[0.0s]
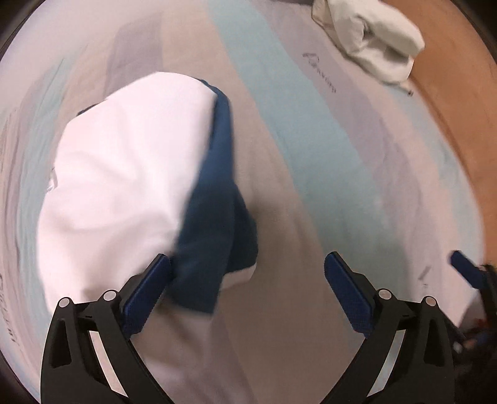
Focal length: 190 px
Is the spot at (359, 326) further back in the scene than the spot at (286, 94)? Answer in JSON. {"value": false}
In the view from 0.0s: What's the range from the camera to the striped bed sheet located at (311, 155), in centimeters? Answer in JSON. {"value_cm": 25.9}
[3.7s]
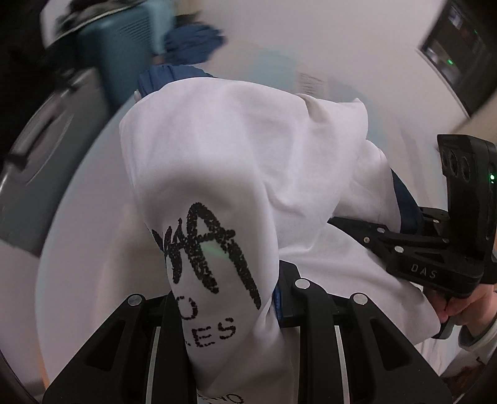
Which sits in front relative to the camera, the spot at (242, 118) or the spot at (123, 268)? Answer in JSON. {"value": "spot at (242, 118)"}
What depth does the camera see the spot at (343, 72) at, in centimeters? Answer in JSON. {"value_cm": 60.3}
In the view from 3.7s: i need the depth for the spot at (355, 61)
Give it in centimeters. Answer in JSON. {"value_cm": 53.7}
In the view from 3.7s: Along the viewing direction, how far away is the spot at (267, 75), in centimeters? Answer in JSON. {"value_cm": 50.4}
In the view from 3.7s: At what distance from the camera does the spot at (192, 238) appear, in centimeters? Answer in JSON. {"value_cm": 6.8}
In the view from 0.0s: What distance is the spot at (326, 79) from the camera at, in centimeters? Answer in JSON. {"value_cm": 33.8}
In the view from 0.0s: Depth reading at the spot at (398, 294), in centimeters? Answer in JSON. {"value_cm": 21.0}
